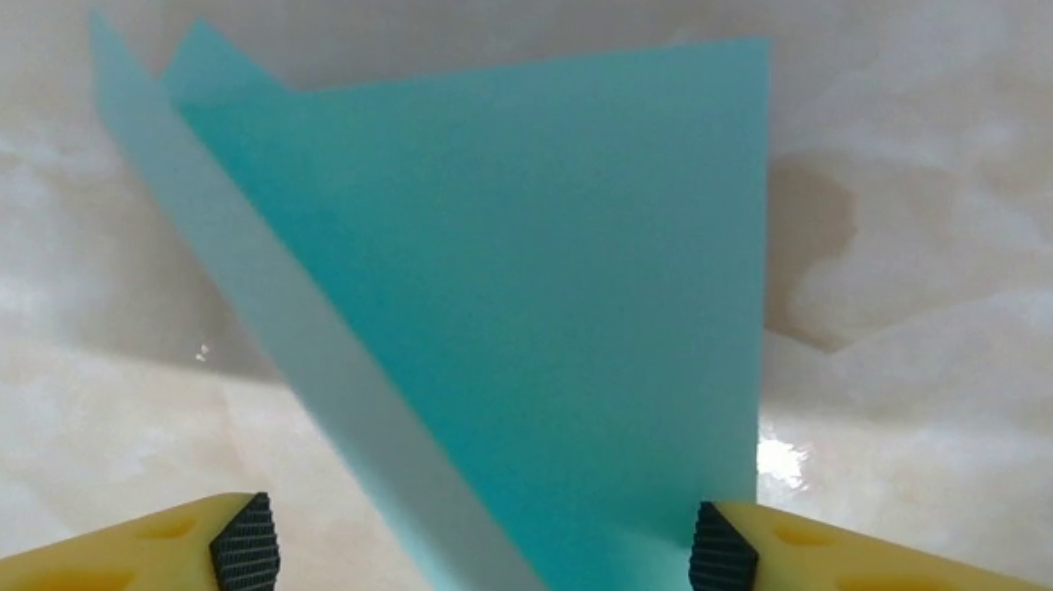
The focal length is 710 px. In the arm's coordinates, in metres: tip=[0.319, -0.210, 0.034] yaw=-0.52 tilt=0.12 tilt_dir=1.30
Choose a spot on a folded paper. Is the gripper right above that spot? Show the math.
Folded paper: pixel (529, 322)
Spot straight below the gripper: (488, 454)
Error right in the image ≈ 0.006 m
Error up in the image ≈ 0.022 m
Image right, in the arm's axes = (cos(yaw), sin(yaw)) = (cos(-0.52), sin(-0.52)) = (0.868, -0.497)
Image up, in the arm's axes = (-sin(yaw), cos(yaw)) = (0.497, 0.868)
Move = error right * image right + error up * image up = 0.006 * (0.868, -0.497) + 0.022 * (0.497, 0.868) = (0.016, 0.016) m
New position = tip + move = (0.319, -0.210) + (0.016, 0.016) = (0.335, -0.194) m
Distance to move = sqrt(0.016^2 + 0.016^2) = 0.023 m
Lined up (within 0.02 m)? 0.023 >= 0.02, so no
